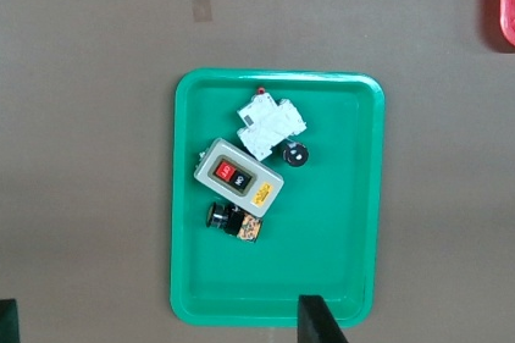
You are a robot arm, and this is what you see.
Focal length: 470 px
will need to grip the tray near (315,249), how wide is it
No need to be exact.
26 cm

